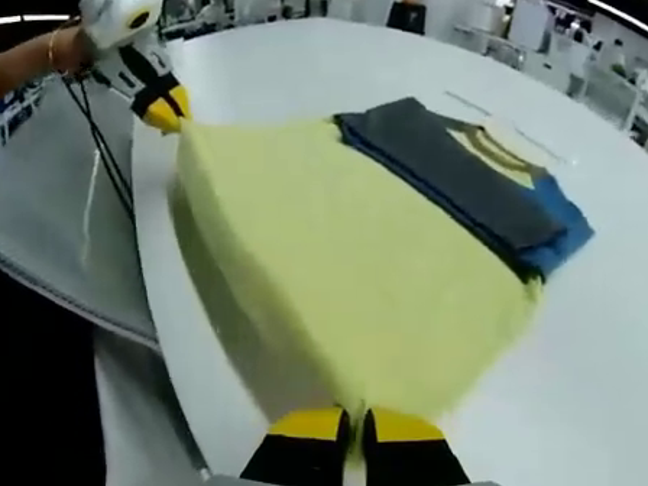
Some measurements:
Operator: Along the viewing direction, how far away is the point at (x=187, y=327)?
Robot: 20.2 cm
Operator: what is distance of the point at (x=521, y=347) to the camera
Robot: 17.7 cm
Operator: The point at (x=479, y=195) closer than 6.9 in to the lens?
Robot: no
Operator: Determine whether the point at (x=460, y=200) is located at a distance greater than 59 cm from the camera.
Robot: no
